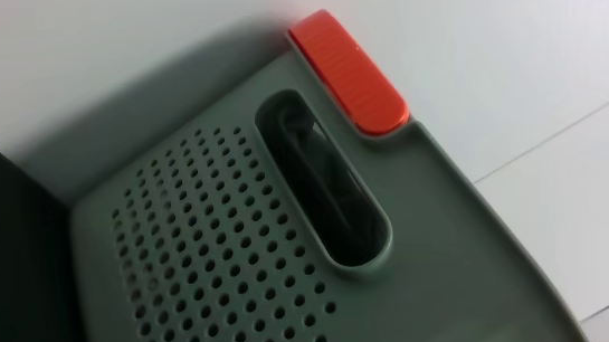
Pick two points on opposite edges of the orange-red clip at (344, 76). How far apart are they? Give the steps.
Actual span ≈ 2.4 cm
Endpoints: (330, 88), (370, 57)
Span in the image = √((370 - 330)² + (88 - 57)²) = 51 px
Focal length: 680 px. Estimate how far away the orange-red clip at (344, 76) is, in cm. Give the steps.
Depth = focal length × actual span / span in the image = 680 × 2.4 / 51 = 32.0 cm
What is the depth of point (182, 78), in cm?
40.1
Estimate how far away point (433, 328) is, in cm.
25.8
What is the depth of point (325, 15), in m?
0.363
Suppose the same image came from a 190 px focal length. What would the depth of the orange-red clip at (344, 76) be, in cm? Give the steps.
Depth = focal length × actual span / span in the image = 190 × 2.4 / 51 = 8.9 cm
